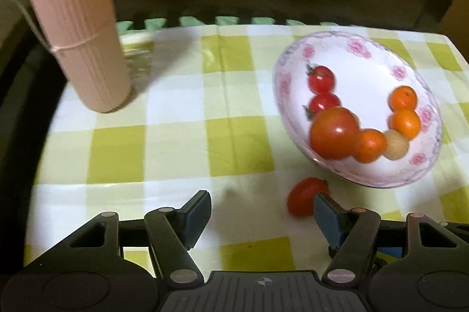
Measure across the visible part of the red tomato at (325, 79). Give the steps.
Actual span: about 2.7 cm
Endpoints: (307, 79), (335, 79)
Apparent span = 335 - 307 = 28 px
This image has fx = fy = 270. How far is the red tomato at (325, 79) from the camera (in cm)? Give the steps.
Depth = focal length * actual span / apparent span = 270 * 2.7 / 28 = 26.0 cm
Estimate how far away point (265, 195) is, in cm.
21.4
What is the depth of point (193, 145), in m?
0.226
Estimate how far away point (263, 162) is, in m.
0.228
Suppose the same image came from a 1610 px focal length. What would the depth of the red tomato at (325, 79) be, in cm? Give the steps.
Depth = focal length * actual span / apparent span = 1610 * 2.7 / 28 = 155.2 cm
